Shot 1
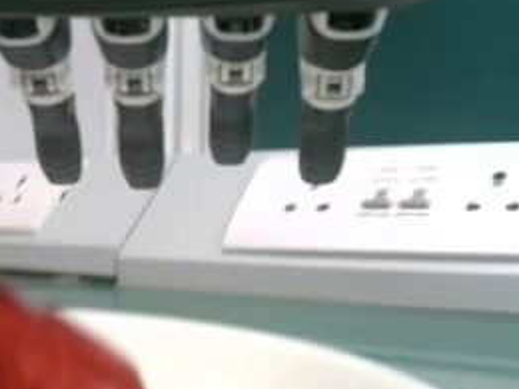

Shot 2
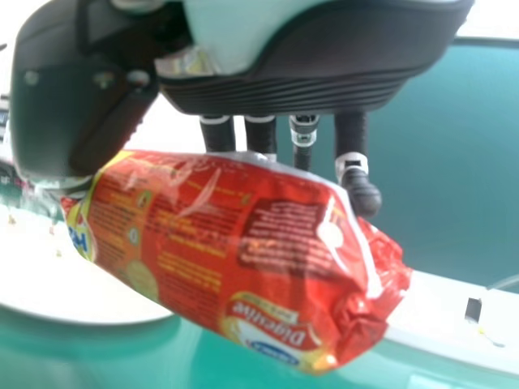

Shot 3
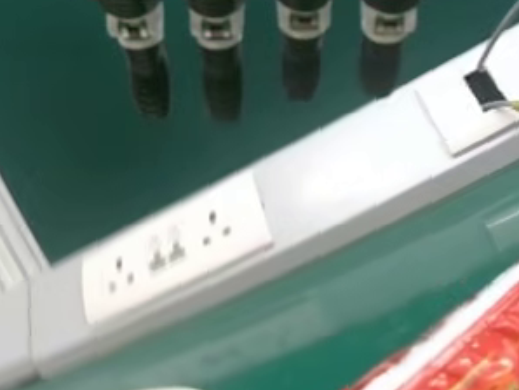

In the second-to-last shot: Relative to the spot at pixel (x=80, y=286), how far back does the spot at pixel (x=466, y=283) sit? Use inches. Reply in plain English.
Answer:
My estimate is 6 inches.
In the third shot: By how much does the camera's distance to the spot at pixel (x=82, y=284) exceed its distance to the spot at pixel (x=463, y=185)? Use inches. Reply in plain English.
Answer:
Estimated 5 inches.
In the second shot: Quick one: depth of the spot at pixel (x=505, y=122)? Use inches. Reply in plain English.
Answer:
It's about 16 inches away.
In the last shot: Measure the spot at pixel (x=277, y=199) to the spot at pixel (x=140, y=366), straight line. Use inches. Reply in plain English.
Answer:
8 inches or so.
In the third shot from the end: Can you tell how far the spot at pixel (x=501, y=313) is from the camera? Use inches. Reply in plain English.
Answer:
Approximately 15 inches.
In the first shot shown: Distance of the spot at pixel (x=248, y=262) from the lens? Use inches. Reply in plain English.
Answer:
Estimated at 17 inches.
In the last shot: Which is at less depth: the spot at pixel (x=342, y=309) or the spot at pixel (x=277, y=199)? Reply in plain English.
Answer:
The spot at pixel (x=342, y=309), it seems.
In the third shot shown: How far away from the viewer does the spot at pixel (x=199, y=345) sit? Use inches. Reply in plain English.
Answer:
Somewhere near 21 inches.
